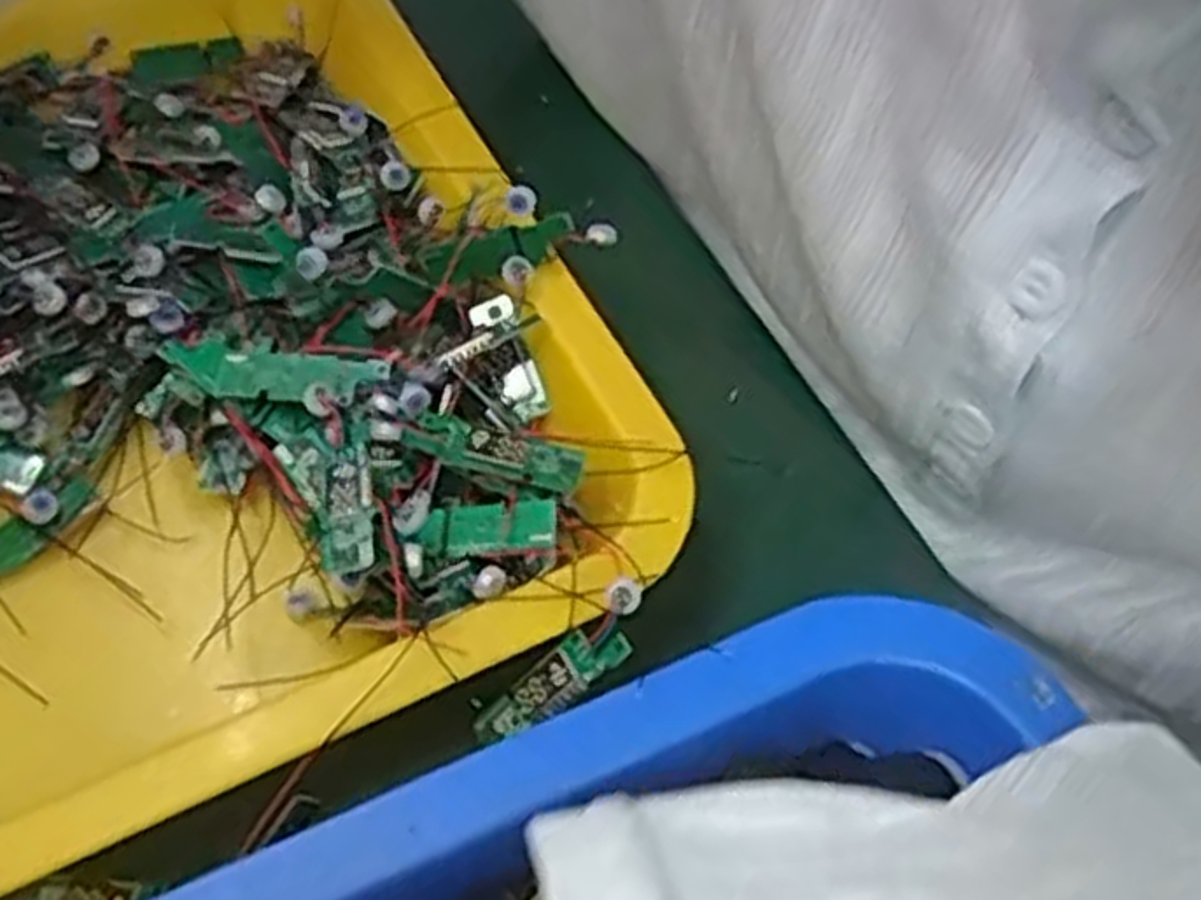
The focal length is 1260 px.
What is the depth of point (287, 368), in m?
0.316
